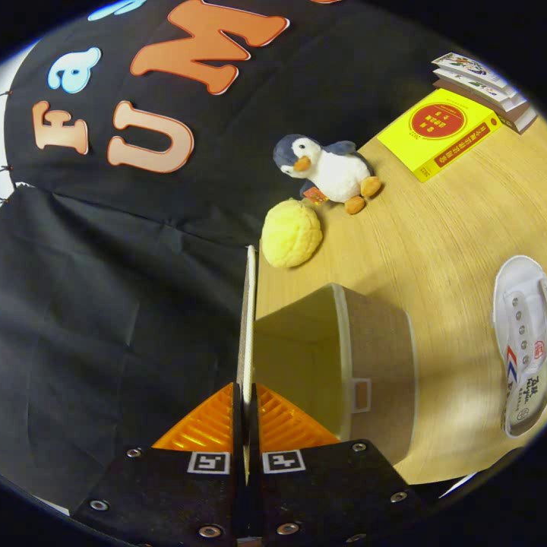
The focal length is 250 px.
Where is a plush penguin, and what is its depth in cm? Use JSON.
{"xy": [331, 171], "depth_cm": 42.3}
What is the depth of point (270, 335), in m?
0.369
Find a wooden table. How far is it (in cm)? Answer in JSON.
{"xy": [431, 236], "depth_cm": 30.1}
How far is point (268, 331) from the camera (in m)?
0.362
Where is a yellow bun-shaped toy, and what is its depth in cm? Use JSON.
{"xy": [291, 233], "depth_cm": 51.8}
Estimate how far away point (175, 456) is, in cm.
6.3
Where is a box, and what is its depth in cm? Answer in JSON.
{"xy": [381, 357], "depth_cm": 22.5}
